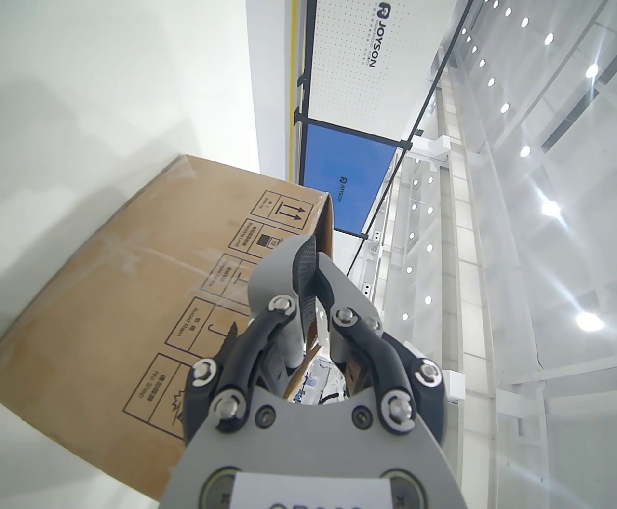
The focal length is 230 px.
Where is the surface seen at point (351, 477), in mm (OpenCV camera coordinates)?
(9, 55, 54)

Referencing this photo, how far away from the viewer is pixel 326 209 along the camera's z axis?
0.221m

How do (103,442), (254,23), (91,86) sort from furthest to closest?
(254,23) → (91,86) → (103,442)

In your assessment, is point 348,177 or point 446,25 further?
point 348,177

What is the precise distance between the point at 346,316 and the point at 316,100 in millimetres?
2434

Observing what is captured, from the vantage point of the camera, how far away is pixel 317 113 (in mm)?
2142

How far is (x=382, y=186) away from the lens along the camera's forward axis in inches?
100.75

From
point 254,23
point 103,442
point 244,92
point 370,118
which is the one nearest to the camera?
point 103,442

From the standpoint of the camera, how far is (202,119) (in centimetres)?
25.2

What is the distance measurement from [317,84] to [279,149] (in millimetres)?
638

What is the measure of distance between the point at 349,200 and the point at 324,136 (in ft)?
2.697

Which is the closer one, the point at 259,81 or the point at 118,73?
the point at 118,73

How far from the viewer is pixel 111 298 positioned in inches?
5.74

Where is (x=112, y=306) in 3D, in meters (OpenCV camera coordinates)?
(-0.131, 0.034, 0.143)

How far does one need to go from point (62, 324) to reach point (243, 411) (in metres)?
0.158

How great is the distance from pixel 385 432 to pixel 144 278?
0.170 meters

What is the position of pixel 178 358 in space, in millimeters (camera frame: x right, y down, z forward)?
(-80, 61, 131)

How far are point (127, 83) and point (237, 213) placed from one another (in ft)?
0.411

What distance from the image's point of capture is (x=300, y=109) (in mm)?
2193

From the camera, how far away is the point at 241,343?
7.5 centimetres

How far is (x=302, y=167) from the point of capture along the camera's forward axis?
2.670 metres

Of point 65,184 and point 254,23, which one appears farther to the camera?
point 254,23

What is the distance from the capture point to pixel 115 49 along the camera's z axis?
0.471 ft
